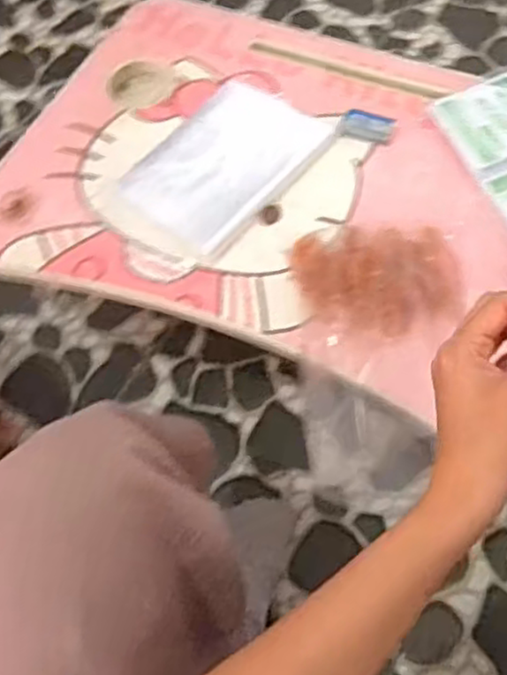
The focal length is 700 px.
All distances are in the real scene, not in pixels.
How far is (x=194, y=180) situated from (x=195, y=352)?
265 millimetres

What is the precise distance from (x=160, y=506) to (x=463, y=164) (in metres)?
0.42

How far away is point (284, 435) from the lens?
0.80 metres

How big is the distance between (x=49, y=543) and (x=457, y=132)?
1.619 feet

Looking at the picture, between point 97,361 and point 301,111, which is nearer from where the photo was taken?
point 301,111

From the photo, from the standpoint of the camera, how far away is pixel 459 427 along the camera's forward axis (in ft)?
1.13

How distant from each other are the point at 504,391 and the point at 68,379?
63.4cm

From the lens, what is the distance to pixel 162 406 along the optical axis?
83.3 centimetres

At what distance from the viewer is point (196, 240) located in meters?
0.64

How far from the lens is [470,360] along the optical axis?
0.34 meters

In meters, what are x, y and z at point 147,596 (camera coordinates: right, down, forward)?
(-0.054, 0.135, 0.401)

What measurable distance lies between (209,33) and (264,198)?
0.804 ft

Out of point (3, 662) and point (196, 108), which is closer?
point (3, 662)

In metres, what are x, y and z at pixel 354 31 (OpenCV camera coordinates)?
(0.161, -0.491, 1.051)

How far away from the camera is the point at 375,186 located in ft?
2.11

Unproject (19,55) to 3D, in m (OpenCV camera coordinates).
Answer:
(-0.365, -0.447, 1.089)

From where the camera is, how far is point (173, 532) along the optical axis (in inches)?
16.17

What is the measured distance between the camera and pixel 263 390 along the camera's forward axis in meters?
0.83

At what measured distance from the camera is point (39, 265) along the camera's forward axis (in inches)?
25.53

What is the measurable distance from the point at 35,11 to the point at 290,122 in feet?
2.21

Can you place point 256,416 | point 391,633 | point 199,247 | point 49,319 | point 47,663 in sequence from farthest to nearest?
point 49,319
point 256,416
point 199,247
point 47,663
point 391,633

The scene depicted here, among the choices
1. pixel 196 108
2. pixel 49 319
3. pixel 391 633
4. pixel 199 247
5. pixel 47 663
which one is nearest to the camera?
pixel 391 633

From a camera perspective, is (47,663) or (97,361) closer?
(47,663)
